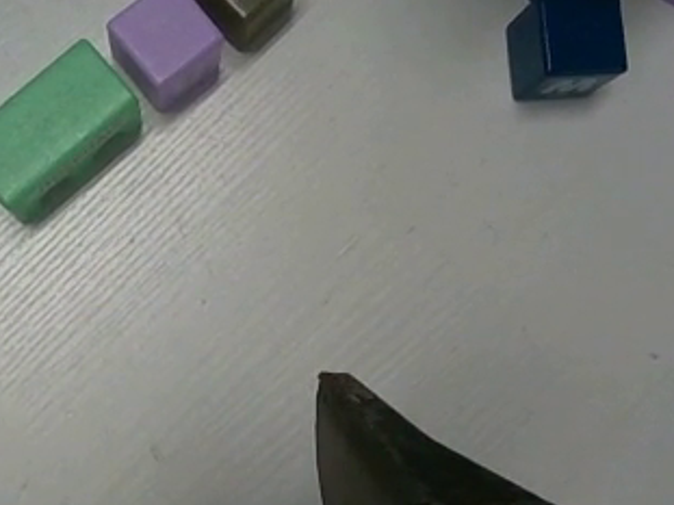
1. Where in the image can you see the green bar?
(x=53, y=128)
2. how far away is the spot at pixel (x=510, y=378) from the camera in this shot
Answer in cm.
The scene depth at the spot at pixel (x=510, y=378) is 32.7 cm.
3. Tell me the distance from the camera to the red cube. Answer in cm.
This image doesn't seem to have a red cube in it.
